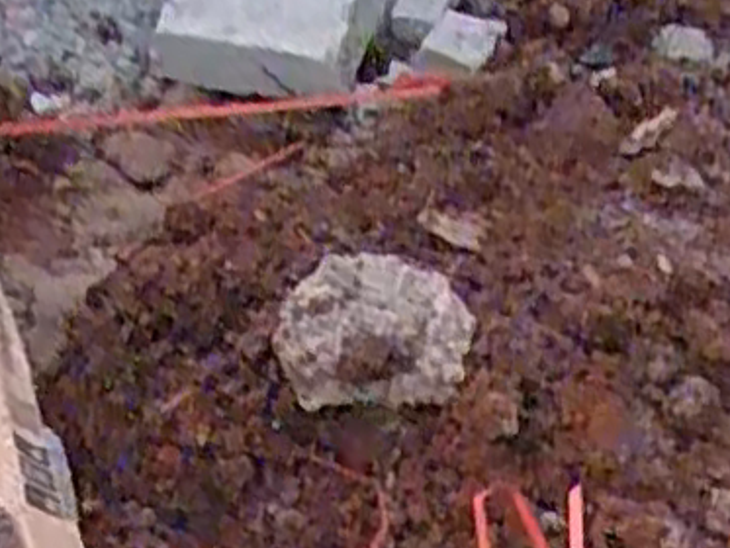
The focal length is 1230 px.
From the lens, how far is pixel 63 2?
1550 mm

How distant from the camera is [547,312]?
3.018 ft

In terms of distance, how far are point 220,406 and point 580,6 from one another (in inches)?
27.79

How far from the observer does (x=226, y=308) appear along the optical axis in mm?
915

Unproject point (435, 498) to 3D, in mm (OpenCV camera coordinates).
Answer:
(49, 157, 855)

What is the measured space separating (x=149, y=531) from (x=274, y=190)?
0.437 metres

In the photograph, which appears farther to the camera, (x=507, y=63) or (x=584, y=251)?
(x=507, y=63)

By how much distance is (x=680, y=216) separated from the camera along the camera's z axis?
1.002m

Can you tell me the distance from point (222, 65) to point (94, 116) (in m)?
0.153

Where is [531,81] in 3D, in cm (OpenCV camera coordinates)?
(16.6, -19.2, 123.8)

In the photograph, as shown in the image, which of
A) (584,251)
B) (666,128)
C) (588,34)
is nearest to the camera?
(584,251)

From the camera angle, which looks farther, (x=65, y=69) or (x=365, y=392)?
(x=65, y=69)

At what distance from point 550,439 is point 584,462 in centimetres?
2.8

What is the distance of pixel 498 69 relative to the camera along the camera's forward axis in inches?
51.53

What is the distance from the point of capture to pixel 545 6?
4.626ft

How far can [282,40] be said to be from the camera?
4.522ft

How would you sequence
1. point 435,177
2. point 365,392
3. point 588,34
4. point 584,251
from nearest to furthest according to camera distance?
point 365,392, point 584,251, point 435,177, point 588,34

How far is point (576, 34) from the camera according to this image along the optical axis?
1.357 metres

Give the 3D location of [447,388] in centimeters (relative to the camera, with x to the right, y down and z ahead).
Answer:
(5.7, 7.9, 84.9)

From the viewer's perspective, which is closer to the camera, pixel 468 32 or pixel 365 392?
pixel 365 392

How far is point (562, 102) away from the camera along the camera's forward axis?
3.832 feet

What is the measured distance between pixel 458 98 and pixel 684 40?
24.1 cm

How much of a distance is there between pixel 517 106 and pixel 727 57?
9.80 inches
